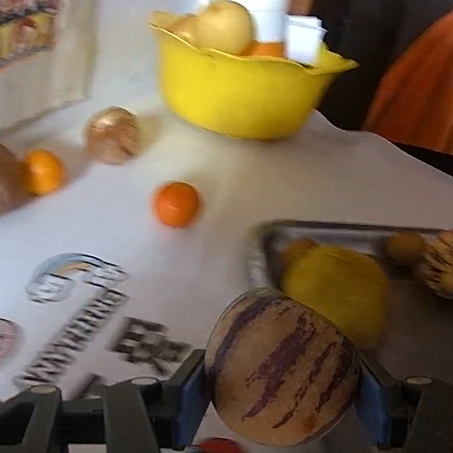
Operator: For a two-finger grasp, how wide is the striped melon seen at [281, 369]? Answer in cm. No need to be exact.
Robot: 5 centimeters
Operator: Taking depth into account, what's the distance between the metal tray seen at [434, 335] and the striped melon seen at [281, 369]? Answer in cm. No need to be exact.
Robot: It's about 19 centimeters.
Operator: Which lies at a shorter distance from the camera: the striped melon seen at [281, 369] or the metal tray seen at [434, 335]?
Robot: It looks like the striped melon is nearer.
